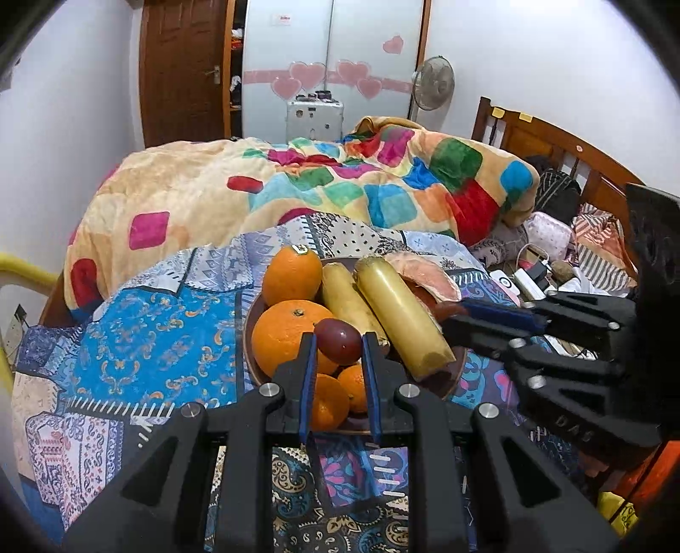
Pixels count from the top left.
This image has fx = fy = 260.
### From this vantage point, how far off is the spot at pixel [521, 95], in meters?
0.932 meters or so.

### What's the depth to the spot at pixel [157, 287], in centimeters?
I'd say 31.1 centimeters.

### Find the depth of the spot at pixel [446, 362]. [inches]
Roughly 6.7 inches.

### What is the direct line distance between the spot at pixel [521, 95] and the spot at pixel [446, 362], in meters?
Looks like 1.607 meters.

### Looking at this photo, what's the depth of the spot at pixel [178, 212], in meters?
It's 0.425 meters away.

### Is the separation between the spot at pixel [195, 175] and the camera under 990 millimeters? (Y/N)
Y

